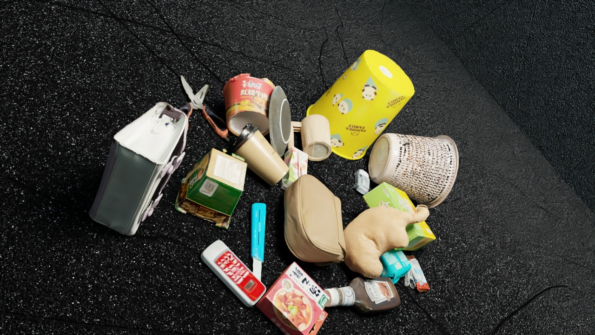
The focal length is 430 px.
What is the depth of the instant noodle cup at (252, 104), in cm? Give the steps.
Endpoints: (238, 75), (238, 136)
Physical size ≈ 15.2 cm
Size in the image = 136 - 75 = 61 px
Distance = focal length * physical size / size in the image = 430 * 15.2 / 61 = 107.1 cm
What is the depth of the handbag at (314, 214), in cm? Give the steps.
Endpoints: (308, 174), (316, 264)
Physical size ≈ 20.1 cm
Size in the image = sqrt((316 - 308)^2 + (264 - 174)^2) = 90 px
Distance = focal length * physical size / size in the image = 430 * 20.1 / 90 = 96.0 cm
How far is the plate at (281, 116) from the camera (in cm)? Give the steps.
Endpoints: (277, 85), (280, 156)
Physical size ≈ 17.9 cm
Size in the image = sqrt((280 - 277)^2 + (156 - 85)^2) = 71 px
Distance = focal length * physical size / size in the image = 430 * 17.9 / 71 = 108.4 cm
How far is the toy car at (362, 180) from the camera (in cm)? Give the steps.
Endpoints: (363, 169), (361, 194)
Physical size ≈ 7.1 cm
Size in the image = sqrt((363 - 361)^2 + (194 - 169)^2) = 25 px
Distance = focal length * physical size / size in the image = 430 * 7.1 / 25 = 122.1 cm
